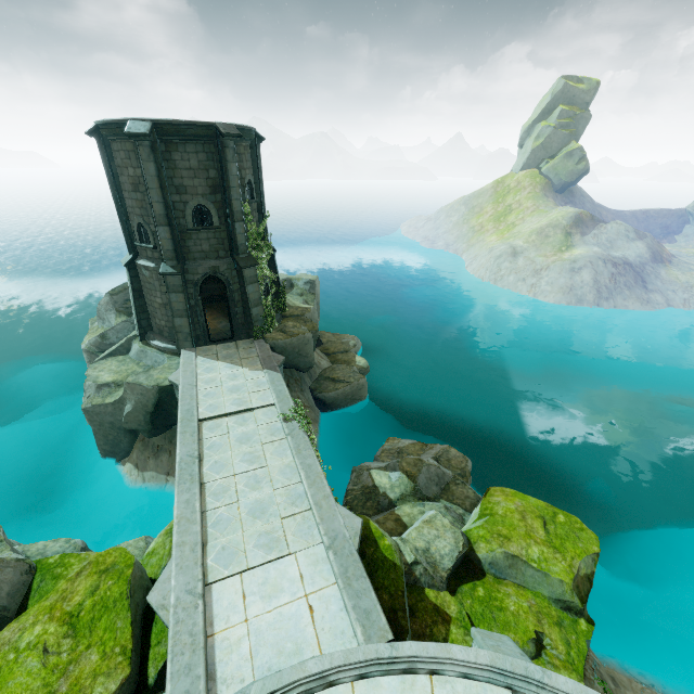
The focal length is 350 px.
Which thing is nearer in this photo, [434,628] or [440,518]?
[434,628]

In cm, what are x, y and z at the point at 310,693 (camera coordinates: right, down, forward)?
(-66, 627, 628)

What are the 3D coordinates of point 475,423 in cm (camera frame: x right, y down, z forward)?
(1154, 686, 3116)

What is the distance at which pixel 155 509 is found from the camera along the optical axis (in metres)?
15.8

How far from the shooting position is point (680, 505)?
845 inches

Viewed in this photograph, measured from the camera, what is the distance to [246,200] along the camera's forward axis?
1684cm

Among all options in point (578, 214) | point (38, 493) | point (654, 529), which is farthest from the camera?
point (578, 214)

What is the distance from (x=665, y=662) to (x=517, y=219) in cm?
5346

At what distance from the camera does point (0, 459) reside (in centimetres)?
2025

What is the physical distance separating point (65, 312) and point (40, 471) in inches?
1912

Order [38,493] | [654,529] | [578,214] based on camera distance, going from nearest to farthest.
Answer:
[654,529], [38,493], [578,214]

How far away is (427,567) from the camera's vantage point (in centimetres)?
1005

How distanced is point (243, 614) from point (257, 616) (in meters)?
0.32

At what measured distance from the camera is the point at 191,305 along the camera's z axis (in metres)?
17.1

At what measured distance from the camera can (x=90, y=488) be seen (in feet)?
57.2

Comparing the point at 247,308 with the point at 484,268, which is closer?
the point at 247,308

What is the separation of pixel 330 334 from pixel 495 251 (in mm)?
29718

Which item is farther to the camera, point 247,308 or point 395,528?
point 247,308

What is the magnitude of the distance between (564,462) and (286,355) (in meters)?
22.0

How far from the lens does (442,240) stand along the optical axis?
62.3 metres

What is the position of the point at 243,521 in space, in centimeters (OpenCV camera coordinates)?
(-279, 469, 936)

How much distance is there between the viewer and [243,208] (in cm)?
1698

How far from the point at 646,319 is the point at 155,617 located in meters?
45.5
